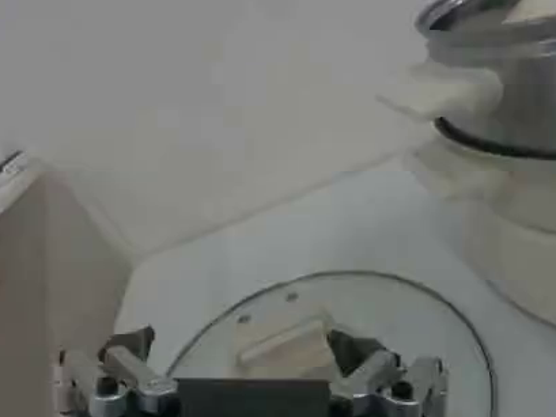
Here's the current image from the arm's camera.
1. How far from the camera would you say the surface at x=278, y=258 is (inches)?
22 inches
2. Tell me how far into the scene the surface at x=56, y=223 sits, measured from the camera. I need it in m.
0.66 metres
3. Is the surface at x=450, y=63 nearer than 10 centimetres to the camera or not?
no
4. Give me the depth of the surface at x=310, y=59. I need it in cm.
63 centimetres
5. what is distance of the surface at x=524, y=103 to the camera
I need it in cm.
27 centimetres
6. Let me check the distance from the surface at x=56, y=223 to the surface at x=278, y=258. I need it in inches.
14 inches
